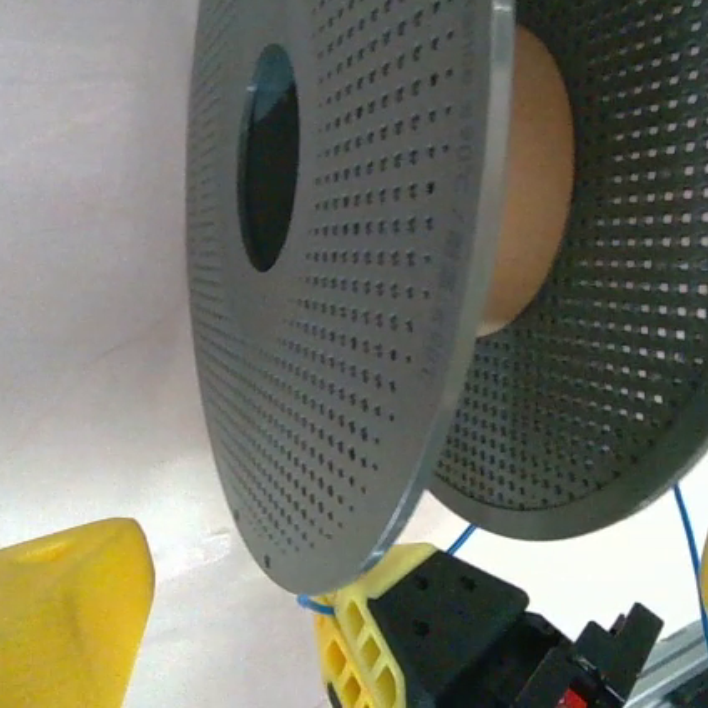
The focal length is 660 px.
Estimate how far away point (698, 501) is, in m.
0.42
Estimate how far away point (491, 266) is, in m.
0.08
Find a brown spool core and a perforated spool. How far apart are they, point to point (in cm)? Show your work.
Brown spool core: at (541, 122), depth: about 14.9 cm
Perforated spool: at (675, 15), depth: about 13.3 cm
Difference in the image plane: about 3.0 cm
Depth difference = 14.9 - 13.3 = 1.6 cm
Straight-line distance = sqrt(difference in the image plane^2 + depth difference^2) = sqrt(3.0^2 + 1.6^2) = 3.4 cm
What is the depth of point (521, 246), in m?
0.15
